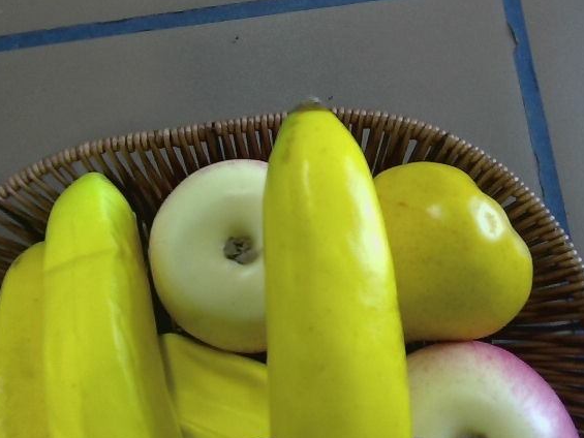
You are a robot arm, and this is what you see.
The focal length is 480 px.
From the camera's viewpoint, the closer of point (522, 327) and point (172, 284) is point (172, 284).
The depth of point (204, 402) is 0.184 meters.
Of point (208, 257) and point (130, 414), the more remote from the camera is point (208, 257).
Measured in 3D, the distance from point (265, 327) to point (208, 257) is 0.034 meters.
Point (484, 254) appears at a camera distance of 0.172 meters.
